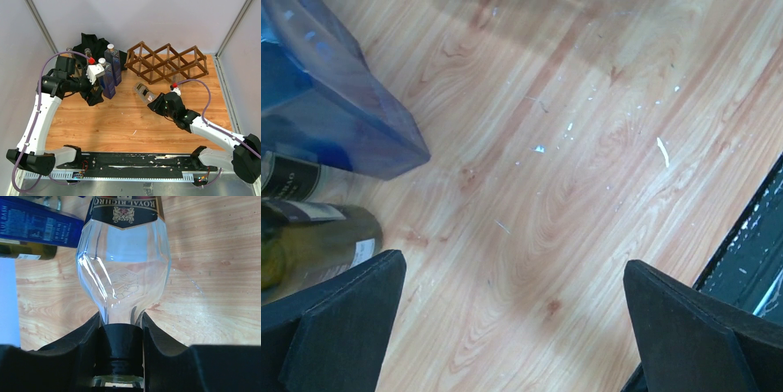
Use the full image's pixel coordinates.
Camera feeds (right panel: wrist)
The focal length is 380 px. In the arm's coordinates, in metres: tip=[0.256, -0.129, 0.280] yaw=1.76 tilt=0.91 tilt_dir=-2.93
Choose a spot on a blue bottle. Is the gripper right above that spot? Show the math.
Blue bottle: pixel (312, 105)
Where the gripper would land: (522, 241)
Offset right in the image ≈ -0.102 m
Offset up in the image ≈ 0.073 m
Image right, in the arm's axes = (cos(yaw), sin(yaw)) = (cos(1.76), sin(1.76)) = (-0.188, 0.982)
Image up, in the arm's axes = (-sin(yaw), cos(yaw)) = (-0.982, -0.188)
Move = offset right * image right + offset up * image up = -0.102 * (-0.188, 0.982) + 0.073 * (-0.982, -0.188) = (-0.053, -0.114) m
Target = tip + move = (0.256, -0.129) + (-0.053, -0.114) = (0.203, -0.243) m
Distance to move = sqrt((-0.053)^2 + (-0.114)^2) = 0.126 m
Lined up (within 0.02 m)? 0.126 >= 0.02, so no
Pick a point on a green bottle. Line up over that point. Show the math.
Green bottle: pixel (267, 257)
Where the gripper would land: (522, 241)
Offset right in the image ≈ -0.151 m
Offset up in the image ≈ -0.007 m
Image right, in the arm's axes = (cos(yaw), sin(yaw)) = (cos(1.76), sin(1.76)) = (-0.188, 0.982)
Image up, in the arm's axes = (-sin(yaw), cos(yaw)) = (-0.982, -0.188)
Move = offset right * image right + offset up * image up = -0.151 * (-0.188, 0.982) + (-0.007) * (-0.982, -0.188) = (0.035, -0.147) m
Target = tip + move = (0.256, -0.129) + (0.035, -0.147) = (0.291, -0.276) m
Distance to move = sqrt(0.035^2 + (-0.147)^2) = 0.151 m
Lined up to begin with (within 0.02 m)? 0.151 >= 0.02, so no
